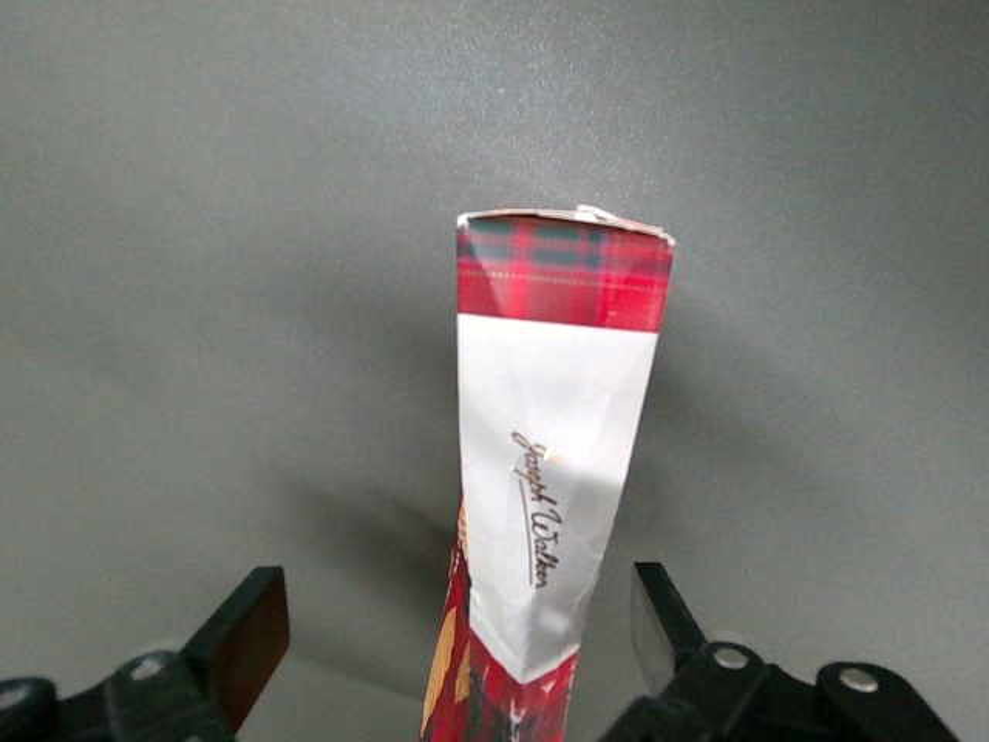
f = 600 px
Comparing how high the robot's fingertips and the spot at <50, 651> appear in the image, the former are higher.
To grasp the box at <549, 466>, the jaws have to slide right.
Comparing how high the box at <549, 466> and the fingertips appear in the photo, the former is higher.
